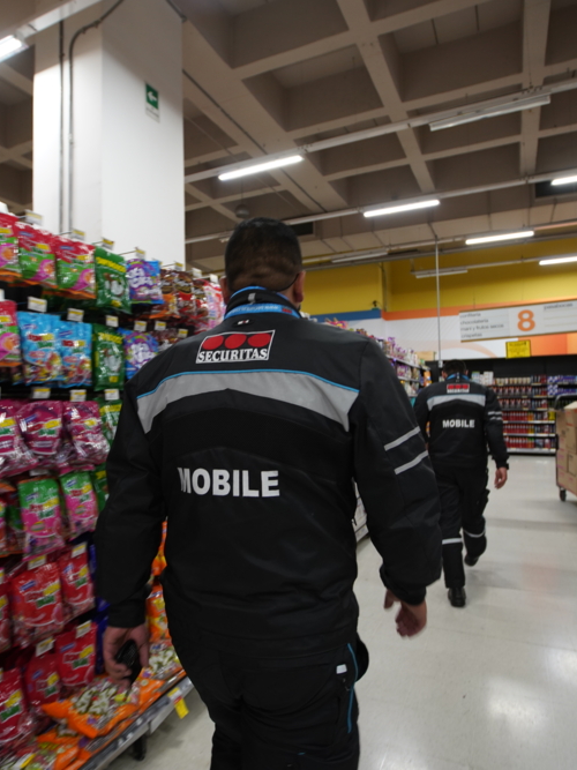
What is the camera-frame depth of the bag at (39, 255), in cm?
180.6
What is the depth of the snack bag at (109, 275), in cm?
209.8
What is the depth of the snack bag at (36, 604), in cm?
175.4
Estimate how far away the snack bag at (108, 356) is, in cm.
207.0
